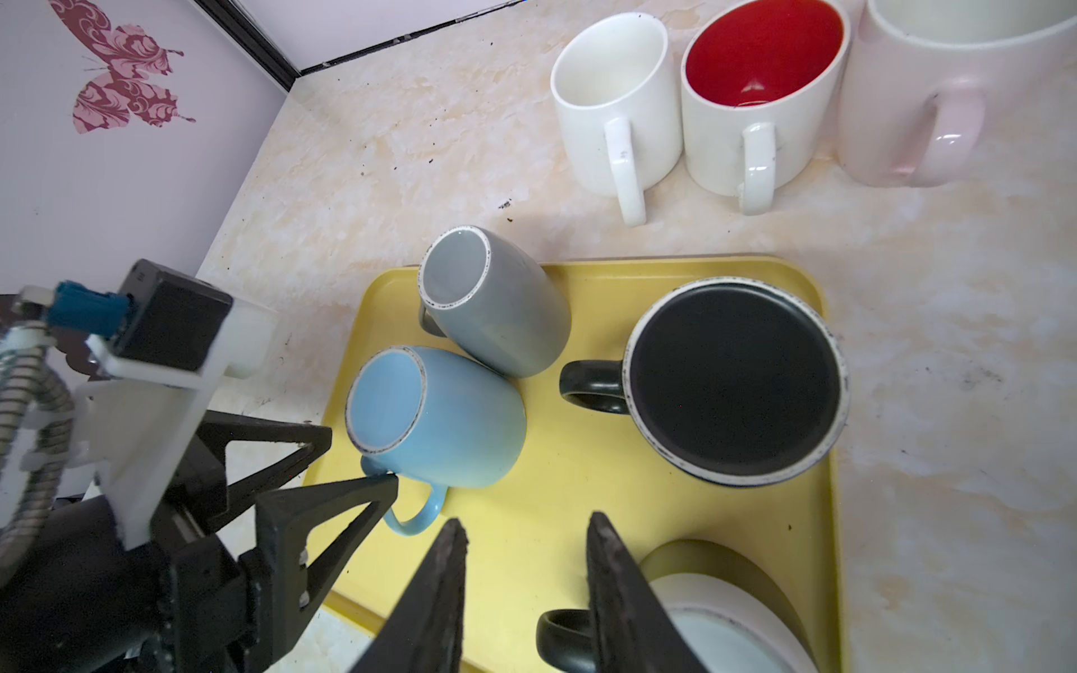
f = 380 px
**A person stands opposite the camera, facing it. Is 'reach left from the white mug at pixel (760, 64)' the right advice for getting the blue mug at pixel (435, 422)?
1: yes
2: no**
2: no

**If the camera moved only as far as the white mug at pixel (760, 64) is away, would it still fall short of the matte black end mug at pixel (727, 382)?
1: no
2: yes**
1: no

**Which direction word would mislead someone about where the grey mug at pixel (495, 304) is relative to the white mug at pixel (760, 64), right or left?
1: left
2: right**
2: right

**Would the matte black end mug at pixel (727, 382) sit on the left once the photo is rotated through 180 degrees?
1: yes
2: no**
1: yes

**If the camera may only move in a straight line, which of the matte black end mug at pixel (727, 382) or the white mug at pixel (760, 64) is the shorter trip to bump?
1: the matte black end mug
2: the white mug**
1: the matte black end mug

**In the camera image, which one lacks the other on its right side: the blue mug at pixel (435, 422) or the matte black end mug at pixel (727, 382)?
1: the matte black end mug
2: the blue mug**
1: the matte black end mug

